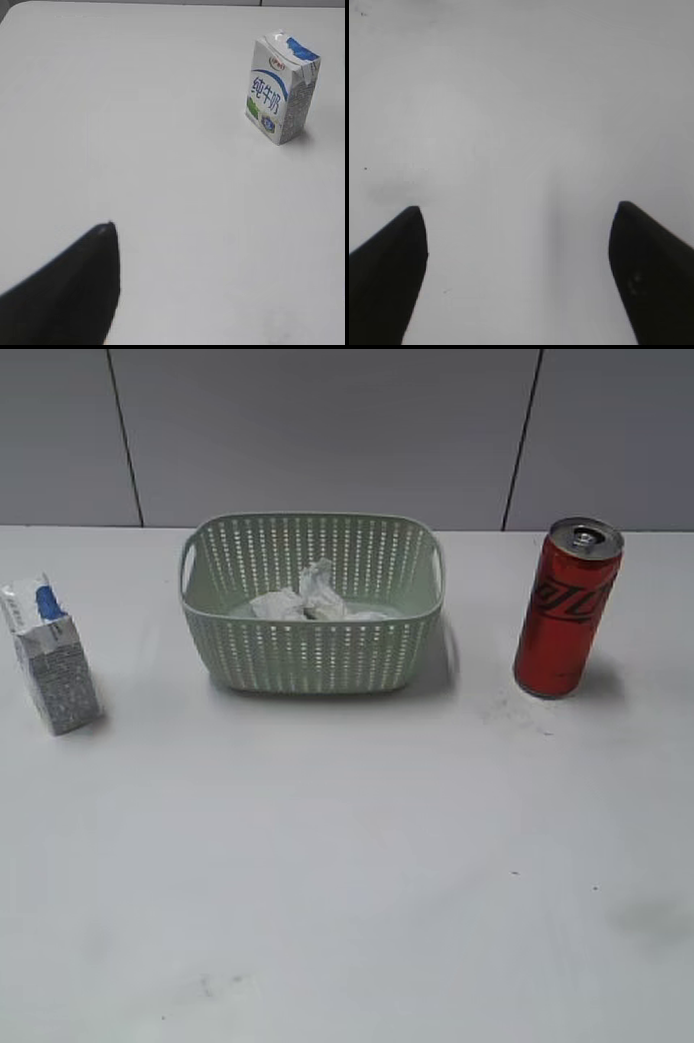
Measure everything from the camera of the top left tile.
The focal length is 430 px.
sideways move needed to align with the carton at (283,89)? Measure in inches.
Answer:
2.2in to the right
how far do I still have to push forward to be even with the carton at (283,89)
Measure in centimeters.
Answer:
Approximately 32.5cm
